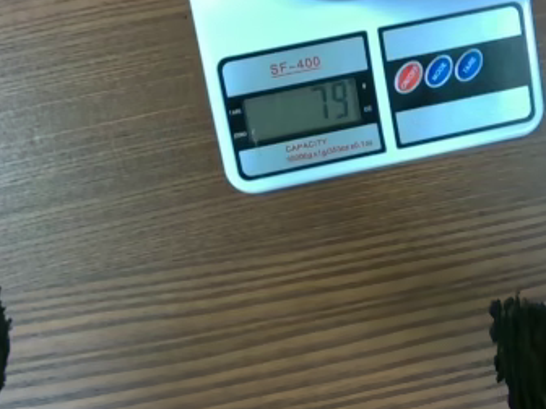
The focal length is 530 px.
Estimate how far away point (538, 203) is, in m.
0.26
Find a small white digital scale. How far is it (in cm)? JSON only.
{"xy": [384, 78], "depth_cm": 23.8}
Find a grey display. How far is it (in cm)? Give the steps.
Pixel: (312, 107)
Endpoints: (247, 122), (357, 98)
Apparent span = sqrt((357 - 247)^2 + (122 - 98)^2) = 113 px
Real span: about 5.0 cm
Depth = focal length * real span / apparent span = 530 * 5.0 / 113 = 23.5 cm
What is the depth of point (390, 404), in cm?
25.7
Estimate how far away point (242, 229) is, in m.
0.25
